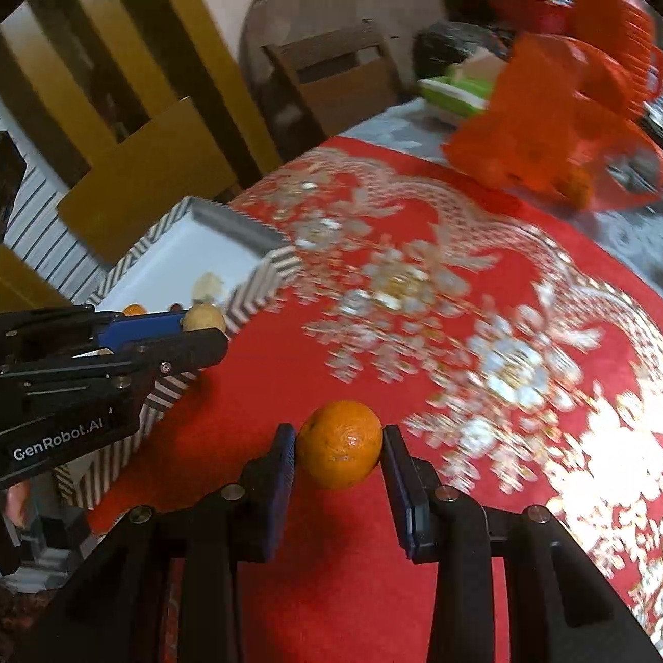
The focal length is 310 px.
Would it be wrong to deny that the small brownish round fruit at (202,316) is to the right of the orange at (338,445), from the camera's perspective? no
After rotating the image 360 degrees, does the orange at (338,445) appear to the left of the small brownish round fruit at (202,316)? no
